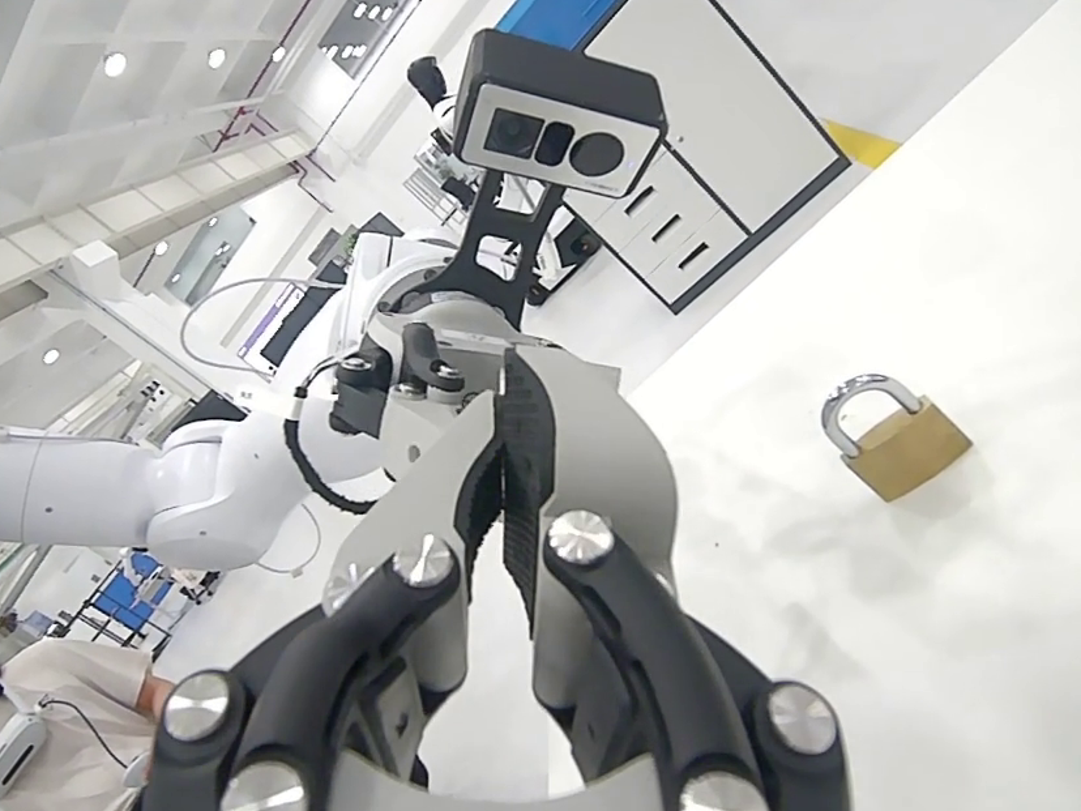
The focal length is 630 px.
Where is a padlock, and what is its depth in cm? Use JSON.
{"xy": [913, 447], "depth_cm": 26.5}
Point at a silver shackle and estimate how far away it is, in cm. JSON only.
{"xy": [849, 389], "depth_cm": 26.9}
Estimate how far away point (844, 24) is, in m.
2.80
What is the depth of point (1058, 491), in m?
0.22
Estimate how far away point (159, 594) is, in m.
5.05
